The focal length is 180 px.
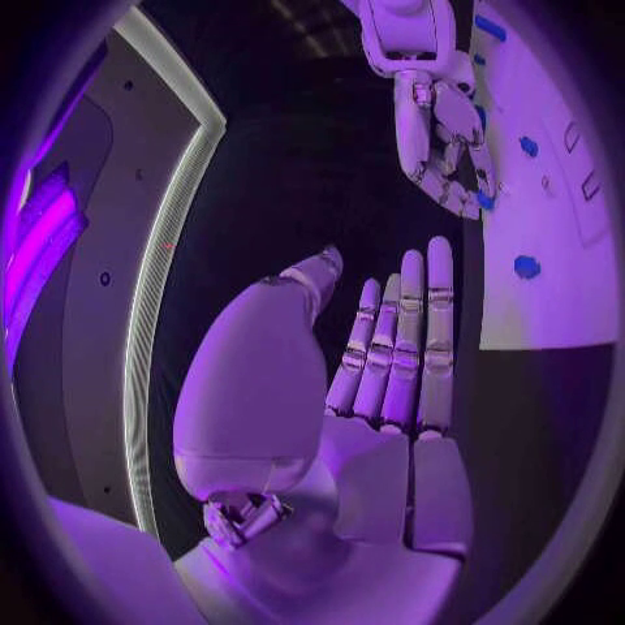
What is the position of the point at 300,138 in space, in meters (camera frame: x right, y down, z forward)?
(-0.095, -0.844, 0.874)

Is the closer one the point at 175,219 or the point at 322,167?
the point at 322,167

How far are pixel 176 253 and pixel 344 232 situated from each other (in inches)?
48.83

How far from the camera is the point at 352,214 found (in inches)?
26.59

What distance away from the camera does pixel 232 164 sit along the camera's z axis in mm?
1051

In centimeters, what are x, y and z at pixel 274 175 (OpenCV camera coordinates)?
(-23.6, -62.4, 87.4)

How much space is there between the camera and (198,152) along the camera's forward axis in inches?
44.29

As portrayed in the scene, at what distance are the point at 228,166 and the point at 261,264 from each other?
34.33 inches

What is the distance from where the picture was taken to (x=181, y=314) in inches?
36.05

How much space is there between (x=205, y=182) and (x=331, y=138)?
1.06 meters

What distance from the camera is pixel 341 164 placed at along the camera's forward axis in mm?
740

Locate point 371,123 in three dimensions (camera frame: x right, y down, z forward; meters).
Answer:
(0.307, -0.833, 0.728)

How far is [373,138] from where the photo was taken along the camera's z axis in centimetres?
70.6

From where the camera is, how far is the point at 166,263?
100.3cm

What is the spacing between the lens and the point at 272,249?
0.78m

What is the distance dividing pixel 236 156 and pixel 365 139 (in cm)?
94.9

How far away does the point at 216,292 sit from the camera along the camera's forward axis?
0.84m

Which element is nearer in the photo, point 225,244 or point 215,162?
point 225,244

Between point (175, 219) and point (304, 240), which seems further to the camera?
point (175, 219)

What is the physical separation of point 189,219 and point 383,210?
1.36 metres

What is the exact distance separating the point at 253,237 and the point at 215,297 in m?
0.32
